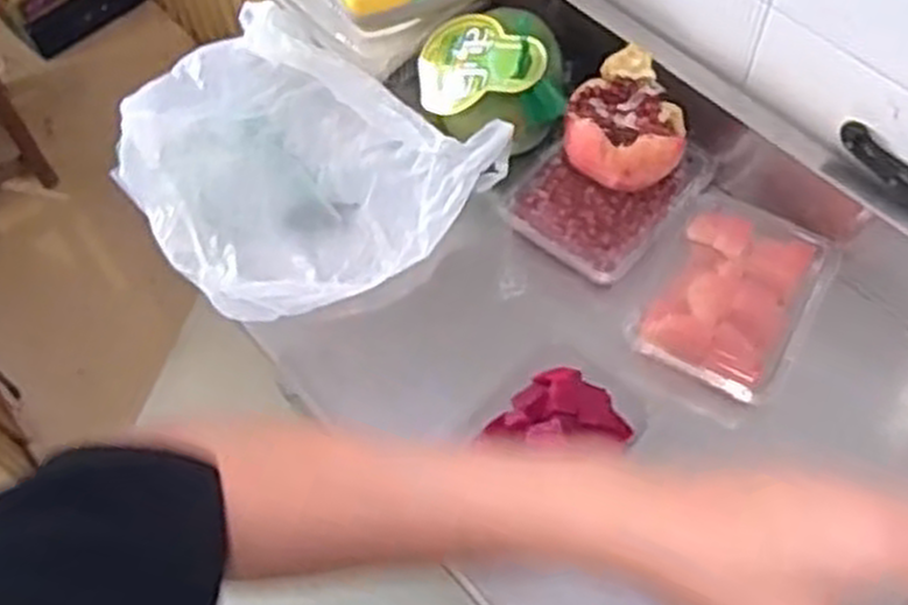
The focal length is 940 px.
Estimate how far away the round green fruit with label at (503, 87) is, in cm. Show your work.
Edge pixels: (417, 82), (566, 82)
Real size ≈ 13.8 cm
Size in pixels = 566 - 417 = 149 px
Distance from the camera = focal length * real size / size in pixels = 940 * 13.8 / 149 = 87.1 cm
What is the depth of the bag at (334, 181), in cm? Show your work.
Edge pixels: (114, 176), (509, 130)
Real size ≈ 38.2 cm
Size in pixels = sqrt((509 - 114)^2 + (176 - 130)^2) = 398 px
Distance from the camera = focal length * real size / size in pixels = 940 * 38.2 / 398 = 90.2 cm
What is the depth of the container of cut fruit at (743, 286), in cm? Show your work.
Edge pixels: (773, 215), (691, 377)
Real size ≈ 15.6 cm
Size in pixels = sqrt((773 - 691)^2 + (377 - 215)^2) = 182 px
Distance from the camera = focal length * real size / size in pixels = 940 * 15.6 / 182 = 80.6 cm
